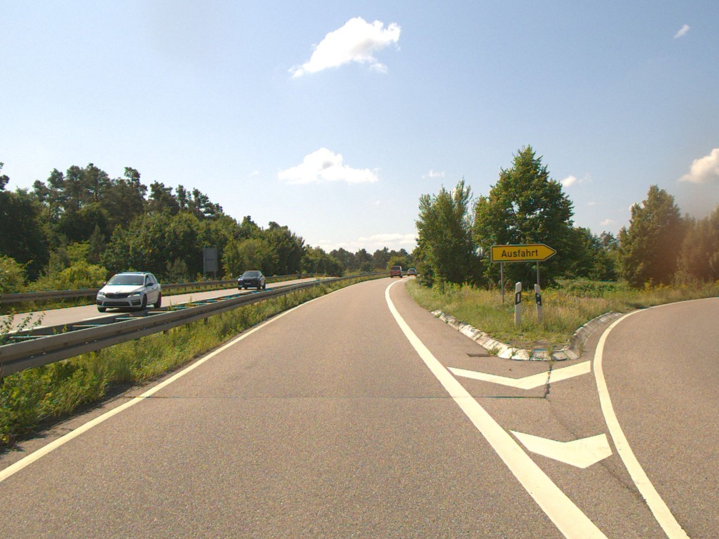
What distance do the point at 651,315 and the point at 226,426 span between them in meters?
20.7

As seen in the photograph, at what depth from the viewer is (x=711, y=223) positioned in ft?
187

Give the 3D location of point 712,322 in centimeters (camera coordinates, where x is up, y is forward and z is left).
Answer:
(-152, 2273, -1064)

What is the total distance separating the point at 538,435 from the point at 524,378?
360 centimetres

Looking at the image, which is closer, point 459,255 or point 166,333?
point 166,333

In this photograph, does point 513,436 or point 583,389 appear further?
point 583,389

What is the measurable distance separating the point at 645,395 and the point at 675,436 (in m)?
2.35

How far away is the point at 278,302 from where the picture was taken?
3088 cm

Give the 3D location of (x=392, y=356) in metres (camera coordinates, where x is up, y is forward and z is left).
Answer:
(-1.52, 13.91, -0.60)

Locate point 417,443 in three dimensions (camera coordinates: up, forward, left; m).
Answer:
(-1.53, 7.00, -0.53)

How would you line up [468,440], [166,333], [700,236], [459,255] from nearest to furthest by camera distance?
[468,440] < [166,333] < [459,255] < [700,236]

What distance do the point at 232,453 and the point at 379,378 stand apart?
482 cm

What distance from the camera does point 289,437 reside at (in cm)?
722

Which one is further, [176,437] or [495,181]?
[495,181]

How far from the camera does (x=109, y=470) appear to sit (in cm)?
600

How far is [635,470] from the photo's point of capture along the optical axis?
599cm

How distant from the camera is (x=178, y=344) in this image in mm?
13685

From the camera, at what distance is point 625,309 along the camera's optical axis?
28.0m

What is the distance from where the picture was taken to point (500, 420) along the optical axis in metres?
7.93

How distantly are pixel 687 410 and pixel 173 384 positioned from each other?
678 centimetres

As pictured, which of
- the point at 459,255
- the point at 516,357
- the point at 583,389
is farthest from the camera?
the point at 459,255

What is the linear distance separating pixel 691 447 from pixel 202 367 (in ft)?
26.7

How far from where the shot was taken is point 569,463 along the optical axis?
609 cm
